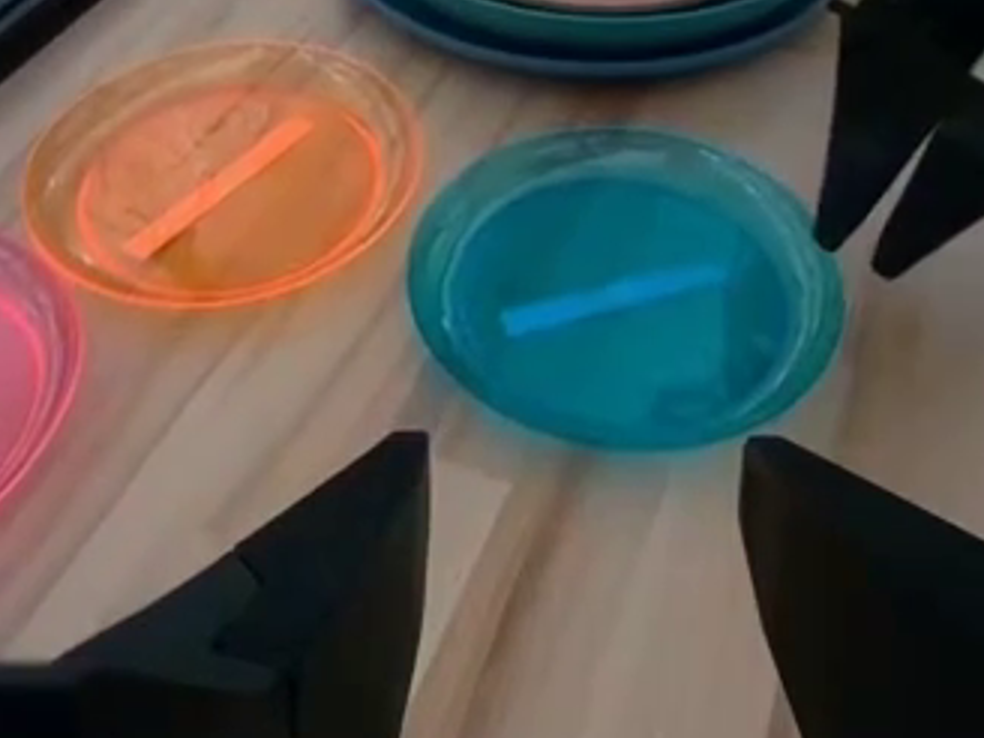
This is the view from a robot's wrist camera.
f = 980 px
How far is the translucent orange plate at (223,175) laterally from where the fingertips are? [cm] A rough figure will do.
Best guess: 13 centimeters left.

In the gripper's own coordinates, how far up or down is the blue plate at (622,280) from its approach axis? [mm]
You'd move 55 millimeters down.

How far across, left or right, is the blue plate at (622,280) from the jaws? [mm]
For the blue plate at (622,280): 30 millimeters right.

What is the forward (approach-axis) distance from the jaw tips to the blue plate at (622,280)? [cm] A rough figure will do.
Around 25 centimeters to go.

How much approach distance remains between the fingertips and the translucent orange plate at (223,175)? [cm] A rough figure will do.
30 centimeters in the pointing direction.

